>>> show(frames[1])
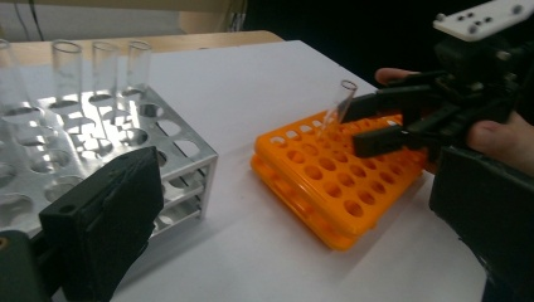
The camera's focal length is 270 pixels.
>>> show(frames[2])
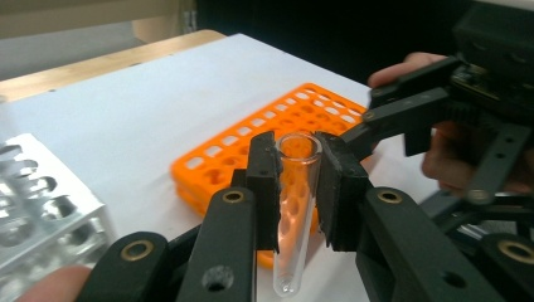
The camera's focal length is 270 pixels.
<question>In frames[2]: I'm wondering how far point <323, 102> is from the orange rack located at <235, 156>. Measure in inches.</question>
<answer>About 6.1 inches, straight-line.</answer>
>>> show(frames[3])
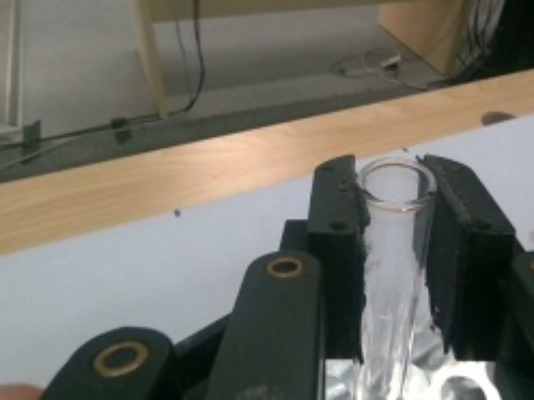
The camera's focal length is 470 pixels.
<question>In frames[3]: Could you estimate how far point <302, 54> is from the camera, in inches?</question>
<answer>Approximately 80.5 inches.</answer>
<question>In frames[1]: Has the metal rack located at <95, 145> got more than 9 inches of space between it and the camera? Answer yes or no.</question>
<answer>No</answer>
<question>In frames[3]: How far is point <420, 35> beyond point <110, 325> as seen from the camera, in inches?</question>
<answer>The gap is 65.9 inches.</answer>
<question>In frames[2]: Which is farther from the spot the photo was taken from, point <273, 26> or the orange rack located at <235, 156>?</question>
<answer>Point <273, 26> is further.</answer>
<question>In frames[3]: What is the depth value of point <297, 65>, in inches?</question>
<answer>Estimated at 77.4 inches.</answer>
